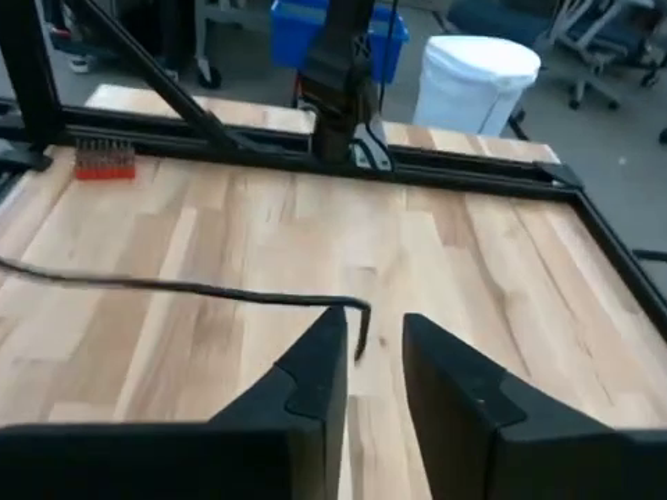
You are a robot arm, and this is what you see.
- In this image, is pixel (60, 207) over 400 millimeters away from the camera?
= Yes.
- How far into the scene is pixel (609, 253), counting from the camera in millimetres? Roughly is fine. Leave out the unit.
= 581
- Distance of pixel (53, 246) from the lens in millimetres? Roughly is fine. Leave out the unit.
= 441
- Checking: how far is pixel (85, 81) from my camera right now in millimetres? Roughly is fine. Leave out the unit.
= 2202
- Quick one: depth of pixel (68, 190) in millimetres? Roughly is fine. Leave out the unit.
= 504
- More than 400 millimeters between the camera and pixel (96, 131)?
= Yes.
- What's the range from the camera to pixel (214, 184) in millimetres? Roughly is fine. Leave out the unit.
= 556
